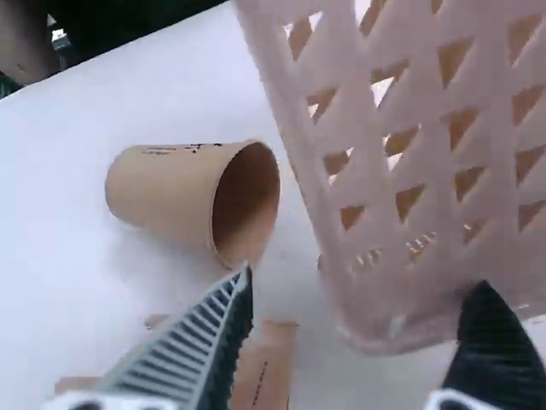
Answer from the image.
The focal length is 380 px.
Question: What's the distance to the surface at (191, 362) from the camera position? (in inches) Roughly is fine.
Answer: Approximately 3 in.

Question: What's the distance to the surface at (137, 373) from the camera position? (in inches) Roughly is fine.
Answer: Approximately 3 in.

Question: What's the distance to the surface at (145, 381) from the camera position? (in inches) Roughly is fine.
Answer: Approximately 3 in.

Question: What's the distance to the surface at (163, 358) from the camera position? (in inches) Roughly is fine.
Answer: Approximately 3 in.

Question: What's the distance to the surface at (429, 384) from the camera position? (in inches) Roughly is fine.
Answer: Approximately 6 in.

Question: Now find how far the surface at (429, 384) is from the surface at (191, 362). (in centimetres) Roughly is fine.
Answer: Just about 11 cm.

